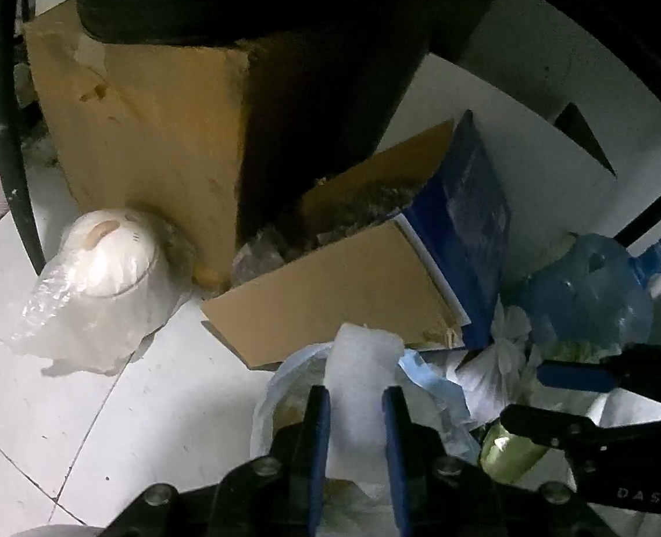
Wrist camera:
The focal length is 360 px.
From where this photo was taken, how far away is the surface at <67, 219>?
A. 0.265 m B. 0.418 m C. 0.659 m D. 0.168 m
C
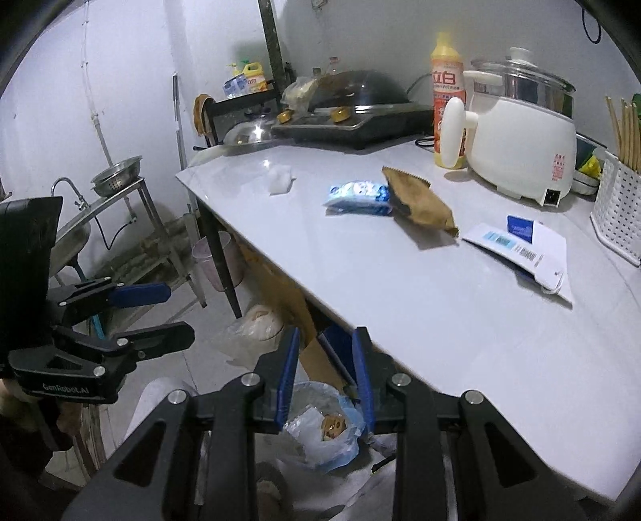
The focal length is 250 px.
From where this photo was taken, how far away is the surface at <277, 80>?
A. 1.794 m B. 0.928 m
B
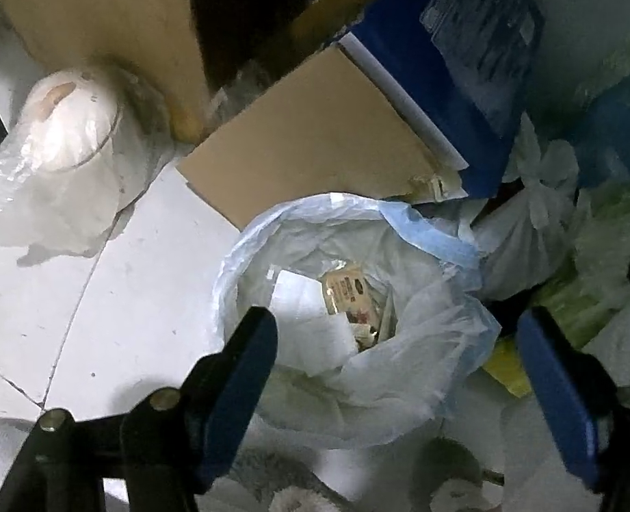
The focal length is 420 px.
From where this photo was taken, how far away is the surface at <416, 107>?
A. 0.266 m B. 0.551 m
A
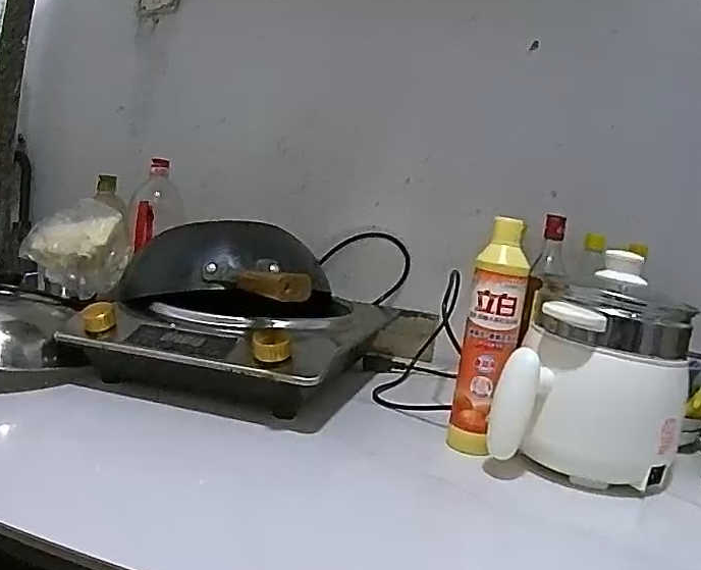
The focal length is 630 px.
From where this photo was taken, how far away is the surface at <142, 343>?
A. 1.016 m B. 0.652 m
B
